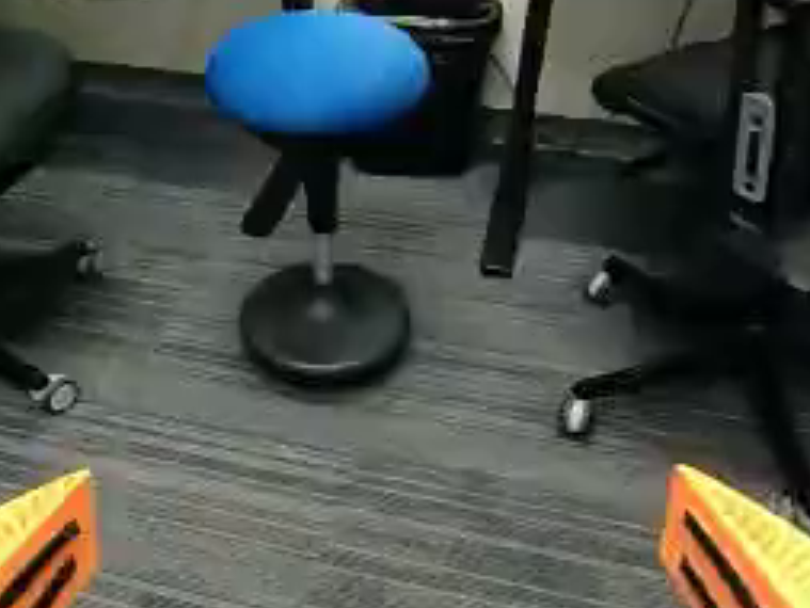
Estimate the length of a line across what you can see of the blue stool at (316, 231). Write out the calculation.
Physical size ≈ 60.7 cm
Endpoints: (316, 11), (316, 385)
Size in the image = 385 − 11 = 374 px
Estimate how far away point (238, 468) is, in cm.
125.3
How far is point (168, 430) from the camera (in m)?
1.315
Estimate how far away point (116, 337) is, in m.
1.489
